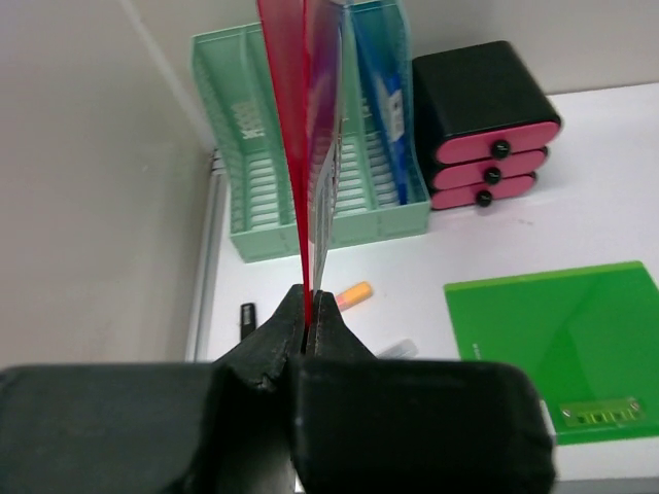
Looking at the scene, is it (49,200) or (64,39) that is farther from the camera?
(64,39)

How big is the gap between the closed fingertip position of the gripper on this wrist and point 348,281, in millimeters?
531

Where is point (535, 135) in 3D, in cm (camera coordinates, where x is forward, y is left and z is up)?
(57.6, -29.6, 16.6)

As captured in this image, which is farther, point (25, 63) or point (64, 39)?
point (64, 39)

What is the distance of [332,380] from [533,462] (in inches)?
0.63

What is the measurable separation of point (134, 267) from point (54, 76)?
0.254m

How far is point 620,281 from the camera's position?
0.617 meters

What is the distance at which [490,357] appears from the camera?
583 millimetres

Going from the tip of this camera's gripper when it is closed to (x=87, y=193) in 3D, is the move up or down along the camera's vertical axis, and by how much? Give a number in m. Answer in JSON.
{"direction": "up", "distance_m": 0.087}

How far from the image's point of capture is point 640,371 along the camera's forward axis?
548 mm

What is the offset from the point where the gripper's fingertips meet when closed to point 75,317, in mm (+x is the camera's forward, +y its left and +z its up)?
(301, 279, -58)

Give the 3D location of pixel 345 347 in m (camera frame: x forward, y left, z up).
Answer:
(0.088, -0.003, -0.021)

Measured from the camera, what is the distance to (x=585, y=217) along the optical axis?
68.4 cm

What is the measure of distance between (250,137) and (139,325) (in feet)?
1.387

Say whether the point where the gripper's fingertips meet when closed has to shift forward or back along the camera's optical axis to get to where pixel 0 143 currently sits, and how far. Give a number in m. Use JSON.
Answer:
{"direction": "forward", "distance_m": 0.232}

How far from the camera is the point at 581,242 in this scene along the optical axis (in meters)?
0.661

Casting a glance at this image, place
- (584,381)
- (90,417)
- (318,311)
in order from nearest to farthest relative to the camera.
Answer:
(90,417), (318,311), (584,381)

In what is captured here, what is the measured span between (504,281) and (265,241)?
1.281 feet

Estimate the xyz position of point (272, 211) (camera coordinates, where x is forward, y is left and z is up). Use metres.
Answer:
(0.769, 0.109, 0.074)

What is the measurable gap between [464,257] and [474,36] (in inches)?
16.18

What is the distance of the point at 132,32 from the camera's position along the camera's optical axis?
0.650m

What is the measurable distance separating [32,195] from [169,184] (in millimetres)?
306

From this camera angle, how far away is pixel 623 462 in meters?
0.501

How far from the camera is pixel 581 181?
722 millimetres

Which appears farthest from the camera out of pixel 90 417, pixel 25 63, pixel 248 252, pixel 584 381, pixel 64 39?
pixel 248 252

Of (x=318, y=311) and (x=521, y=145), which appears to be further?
(x=521, y=145)

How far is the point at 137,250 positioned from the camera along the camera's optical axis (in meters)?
0.588
